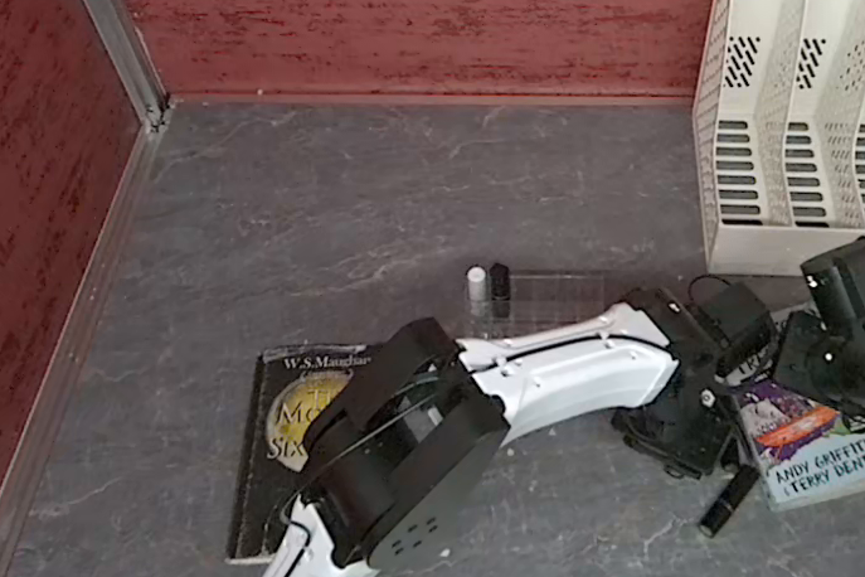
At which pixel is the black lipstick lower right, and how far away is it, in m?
(713, 519), 0.867 m
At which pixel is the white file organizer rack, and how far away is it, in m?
(814, 83), 1.177 m
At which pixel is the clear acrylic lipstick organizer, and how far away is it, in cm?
(537, 306), 101.2 cm
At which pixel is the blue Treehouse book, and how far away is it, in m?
(807, 451), 0.901 m
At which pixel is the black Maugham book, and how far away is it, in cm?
(283, 384), 94.8 cm
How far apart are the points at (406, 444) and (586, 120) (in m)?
0.723
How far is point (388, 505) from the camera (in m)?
0.531
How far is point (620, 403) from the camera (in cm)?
65.7
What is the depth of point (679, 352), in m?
0.660
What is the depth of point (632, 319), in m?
0.673
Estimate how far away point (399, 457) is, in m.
0.549
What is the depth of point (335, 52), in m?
1.217
